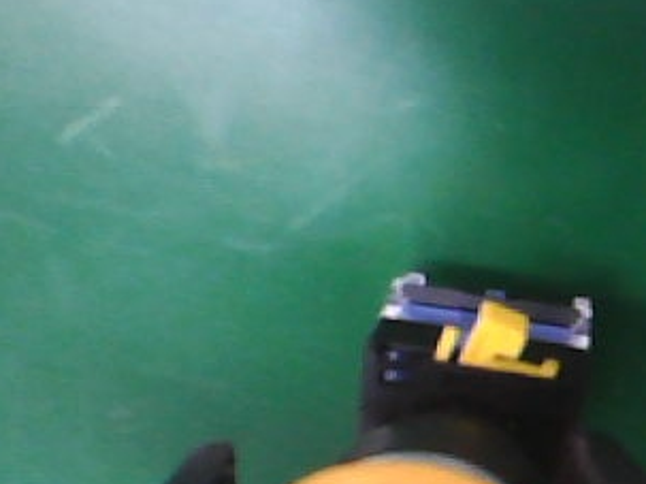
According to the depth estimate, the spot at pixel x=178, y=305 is 17.6 cm from the camera.
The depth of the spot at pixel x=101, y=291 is 17.7 cm.
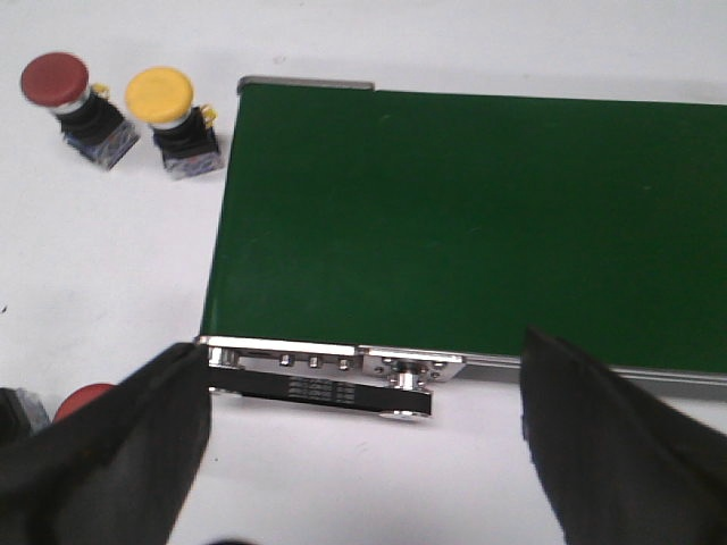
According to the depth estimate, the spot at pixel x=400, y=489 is 30.8 cm from the camera.
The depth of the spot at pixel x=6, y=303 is 35.0 cm.
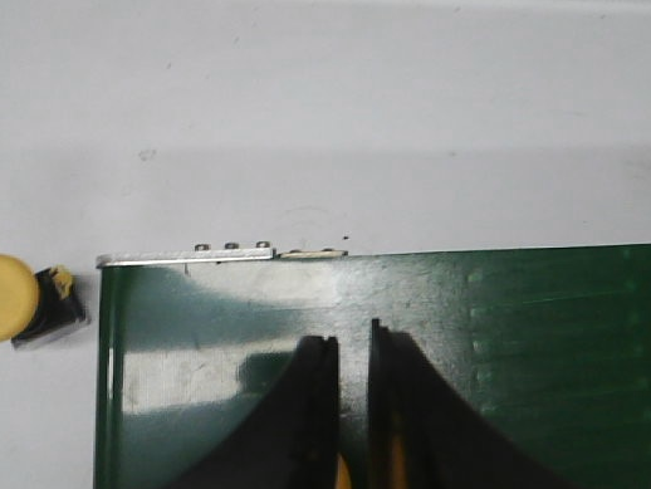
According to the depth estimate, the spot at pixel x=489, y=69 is 38.5 cm from the camera.
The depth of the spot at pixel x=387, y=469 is 10.1 cm.
